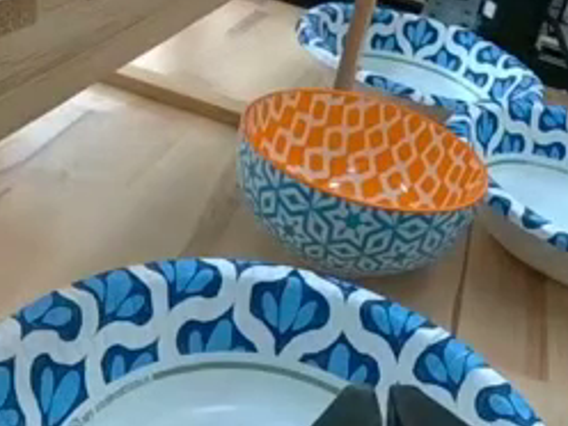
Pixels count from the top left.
the point at (x=285, y=97) vs the point at (x=40, y=24) closest: point at (x=40, y=24)
line length the point at (x=539, y=294) to the point at (x=285, y=97) (inches): 6.6
the point at (x=14, y=163) camera depth (inches): 15.0
the point at (x=539, y=294)-the point at (x=207, y=81) closer to camera: point at (x=539, y=294)
the point at (x=264, y=234) camera depth (inches): 14.6
the point at (x=127, y=184) distance from viewpoint (inches): 14.9
measured distance the point at (x=14, y=163) to the point at (x=127, y=184) (inches): 2.2
